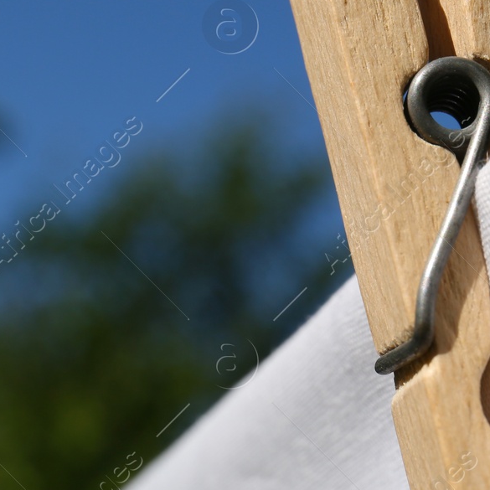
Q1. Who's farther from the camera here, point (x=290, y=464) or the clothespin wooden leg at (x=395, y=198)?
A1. point (x=290, y=464)

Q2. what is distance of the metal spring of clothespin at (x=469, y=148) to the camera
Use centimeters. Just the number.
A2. 11.5

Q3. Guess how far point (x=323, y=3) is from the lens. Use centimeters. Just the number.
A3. 11.7

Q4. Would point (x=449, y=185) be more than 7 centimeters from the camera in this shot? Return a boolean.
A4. True

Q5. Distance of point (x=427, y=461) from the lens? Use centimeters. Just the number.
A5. 10.9

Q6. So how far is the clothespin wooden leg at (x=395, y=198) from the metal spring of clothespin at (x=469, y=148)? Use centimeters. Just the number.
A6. 0.8

